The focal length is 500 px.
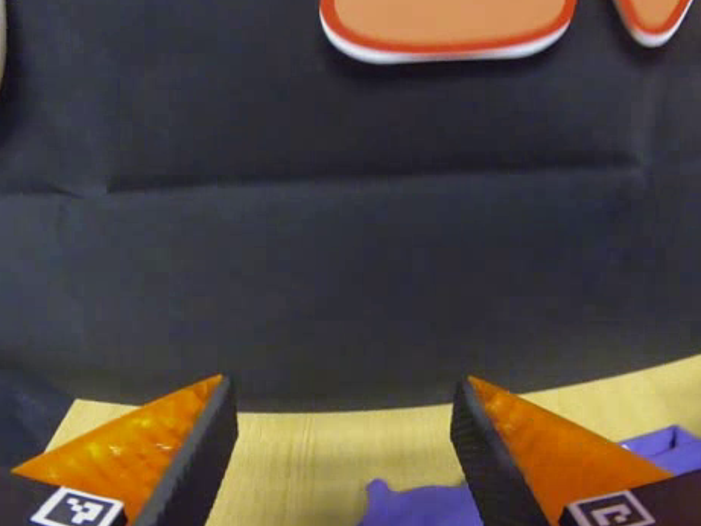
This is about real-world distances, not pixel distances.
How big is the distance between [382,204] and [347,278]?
63 mm

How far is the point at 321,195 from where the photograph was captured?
238mm

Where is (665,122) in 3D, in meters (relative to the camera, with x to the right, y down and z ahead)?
(0.159, -0.073, 0.197)

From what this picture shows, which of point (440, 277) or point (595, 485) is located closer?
point (595, 485)

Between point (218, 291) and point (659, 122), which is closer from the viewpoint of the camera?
point (659, 122)

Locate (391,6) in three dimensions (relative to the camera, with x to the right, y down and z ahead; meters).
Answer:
(0.017, -0.112, 0.164)

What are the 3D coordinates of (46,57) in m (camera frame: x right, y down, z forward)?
(-0.150, -0.109, 0.184)

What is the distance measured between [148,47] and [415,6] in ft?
0.387

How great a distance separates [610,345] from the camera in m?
0.355

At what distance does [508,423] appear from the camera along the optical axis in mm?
118

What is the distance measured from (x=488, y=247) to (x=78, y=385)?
0.404m

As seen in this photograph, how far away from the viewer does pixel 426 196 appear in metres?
0.236

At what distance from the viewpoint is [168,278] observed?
29.3 cm

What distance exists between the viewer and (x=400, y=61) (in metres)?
0.183

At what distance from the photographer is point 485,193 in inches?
9.20

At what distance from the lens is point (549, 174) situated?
22.4 centimetres

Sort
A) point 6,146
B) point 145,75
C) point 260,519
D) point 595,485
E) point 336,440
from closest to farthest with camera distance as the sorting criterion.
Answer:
point 595,485 < point 145,75 < point 6,146 < point 260,519 < point 336,440

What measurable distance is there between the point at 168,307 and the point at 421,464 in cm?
26.6

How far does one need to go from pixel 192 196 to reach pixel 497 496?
0.697ft

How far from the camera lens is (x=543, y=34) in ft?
0.558

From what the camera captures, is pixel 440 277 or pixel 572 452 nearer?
pixel 572 452

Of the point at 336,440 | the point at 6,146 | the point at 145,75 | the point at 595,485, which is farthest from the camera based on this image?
the point at 336,440
